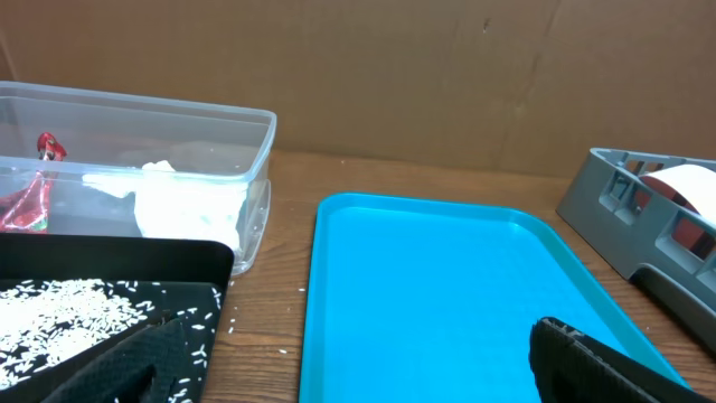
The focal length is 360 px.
By my estimate, the point at column 109, row 121 is 0.417 m from the camera.
In camera coordinates, the point at column 363, row 219 has a depth of 0.453 m.
The scene depth at the point at column 501, row 253 is 0.432 m.
The point at column 562, row 240 appears at a camera distance of 0.450 m.
Looking at the point at column 27, row 152 and the point at column 600, row 365, the camera sits closer to the point at column 600, row 365.
